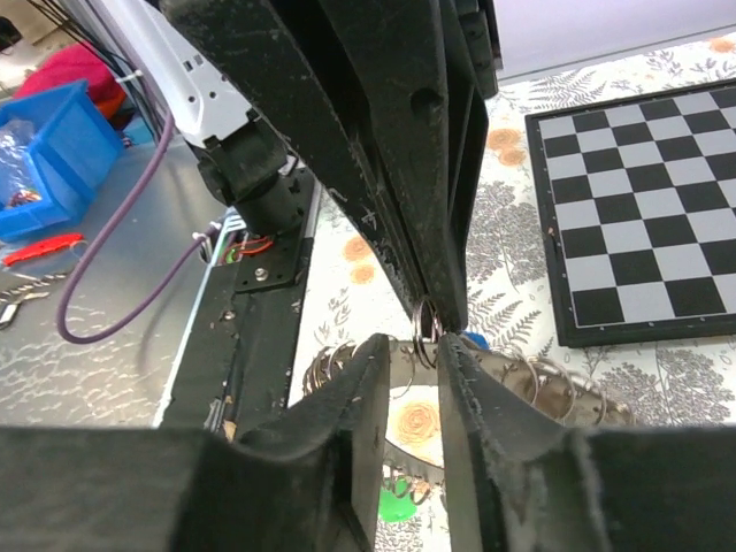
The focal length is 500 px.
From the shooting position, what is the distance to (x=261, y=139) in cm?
49.9

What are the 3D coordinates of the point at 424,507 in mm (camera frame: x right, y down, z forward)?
(40, 163, 344)

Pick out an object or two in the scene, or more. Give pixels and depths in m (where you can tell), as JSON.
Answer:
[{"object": "blue bin", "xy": [21, 161], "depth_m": 0.749}, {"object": "blue key", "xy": [476, 339]}, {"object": "green key", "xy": [395, 504], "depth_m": 0.348}]

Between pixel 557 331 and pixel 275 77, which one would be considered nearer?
pixel 275 77

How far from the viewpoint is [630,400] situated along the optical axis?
1.122 feet

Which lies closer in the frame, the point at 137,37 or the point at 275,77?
the point at 275,77

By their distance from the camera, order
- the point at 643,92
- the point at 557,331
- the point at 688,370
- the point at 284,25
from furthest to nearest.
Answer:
the point at 643,92
the point at 557,331
the point at 688,370
the point at 284,25

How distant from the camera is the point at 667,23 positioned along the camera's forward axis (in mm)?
675

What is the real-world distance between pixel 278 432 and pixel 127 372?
19.96 inches

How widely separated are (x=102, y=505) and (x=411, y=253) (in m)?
0.12

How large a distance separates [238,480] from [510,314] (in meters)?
0.40

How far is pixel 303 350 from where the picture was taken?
1.548ft

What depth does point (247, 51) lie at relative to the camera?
108 mm

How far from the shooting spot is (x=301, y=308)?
0.51 m

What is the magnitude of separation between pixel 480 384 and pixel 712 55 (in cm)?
67.7

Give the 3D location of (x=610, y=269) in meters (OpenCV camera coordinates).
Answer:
(0.201, -0.005, 0.396)

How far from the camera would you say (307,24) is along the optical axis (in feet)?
0.35

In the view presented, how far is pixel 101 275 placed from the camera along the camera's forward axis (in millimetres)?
653
